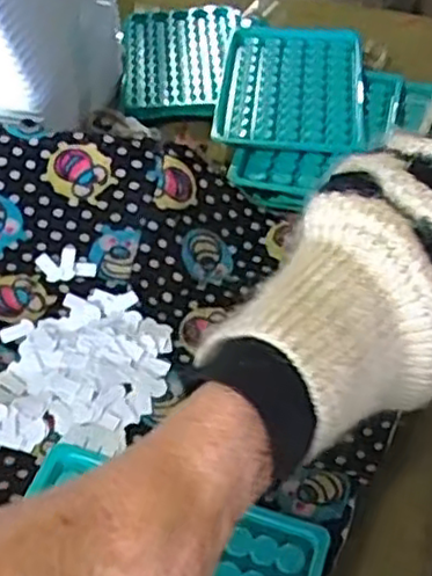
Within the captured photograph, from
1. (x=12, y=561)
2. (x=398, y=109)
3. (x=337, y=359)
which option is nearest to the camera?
(x=12, y=561)

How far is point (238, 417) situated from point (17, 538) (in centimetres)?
6.9

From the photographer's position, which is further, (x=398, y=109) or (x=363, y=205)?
(x=398, y=109)

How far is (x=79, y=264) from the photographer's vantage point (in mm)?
413

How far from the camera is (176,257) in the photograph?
0.417 meters

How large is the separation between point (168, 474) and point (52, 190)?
0.234 m

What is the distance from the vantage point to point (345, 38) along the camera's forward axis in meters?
0.550

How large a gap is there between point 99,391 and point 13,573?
18.8 centimetres

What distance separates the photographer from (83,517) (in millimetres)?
207

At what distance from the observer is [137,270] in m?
0.415

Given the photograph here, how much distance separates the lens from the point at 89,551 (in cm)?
20.1

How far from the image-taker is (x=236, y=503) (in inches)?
8.93

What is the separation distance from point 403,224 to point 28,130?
22.9 centimetres

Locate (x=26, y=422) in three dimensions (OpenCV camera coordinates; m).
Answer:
(-0.091, 0.064, 0.371)

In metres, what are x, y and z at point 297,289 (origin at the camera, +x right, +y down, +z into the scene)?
(0.028, 0.000, 0.261)

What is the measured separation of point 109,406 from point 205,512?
16.8 centimetres

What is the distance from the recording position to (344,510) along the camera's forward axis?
0.333 meters

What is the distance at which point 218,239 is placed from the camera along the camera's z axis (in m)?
0.429

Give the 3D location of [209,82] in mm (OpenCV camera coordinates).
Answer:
(-5, -146, 540)

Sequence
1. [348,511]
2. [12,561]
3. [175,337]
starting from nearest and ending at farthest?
1. [12,561]
2. [348,511]
3. [175,337]

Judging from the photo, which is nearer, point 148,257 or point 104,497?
point 104,497

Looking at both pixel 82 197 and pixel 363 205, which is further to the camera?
pixel 82 197

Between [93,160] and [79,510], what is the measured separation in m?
0.240
